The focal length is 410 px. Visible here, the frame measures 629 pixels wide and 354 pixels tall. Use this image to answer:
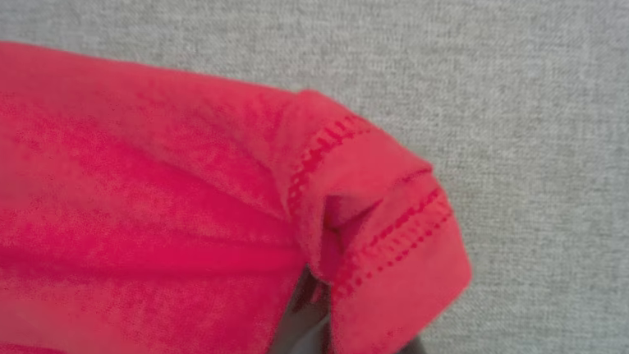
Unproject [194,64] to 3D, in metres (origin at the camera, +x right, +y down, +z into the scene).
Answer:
(-0.035, -0.033, 0.122)

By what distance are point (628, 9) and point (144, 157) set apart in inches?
5.80

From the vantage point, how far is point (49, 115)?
4.85 inches

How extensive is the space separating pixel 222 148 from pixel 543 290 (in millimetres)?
100

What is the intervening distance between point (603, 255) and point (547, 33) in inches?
2.61

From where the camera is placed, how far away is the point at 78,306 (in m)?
0.12

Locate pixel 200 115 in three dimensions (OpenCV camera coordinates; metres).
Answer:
(-0.031, -0.017, 0.113)

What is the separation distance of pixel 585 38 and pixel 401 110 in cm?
5.8

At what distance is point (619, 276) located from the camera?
0.11m

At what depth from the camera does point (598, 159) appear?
11.3 centimetres

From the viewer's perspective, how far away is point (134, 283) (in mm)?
121

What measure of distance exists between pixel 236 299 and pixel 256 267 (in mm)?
12

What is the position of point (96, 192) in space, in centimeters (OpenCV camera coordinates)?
(-6.4, 0.5, 12.1)

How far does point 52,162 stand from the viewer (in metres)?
0.12

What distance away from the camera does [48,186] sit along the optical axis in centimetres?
12.2

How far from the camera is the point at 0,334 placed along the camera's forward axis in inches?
4.97

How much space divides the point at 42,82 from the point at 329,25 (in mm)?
86

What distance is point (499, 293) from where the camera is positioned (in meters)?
0.11
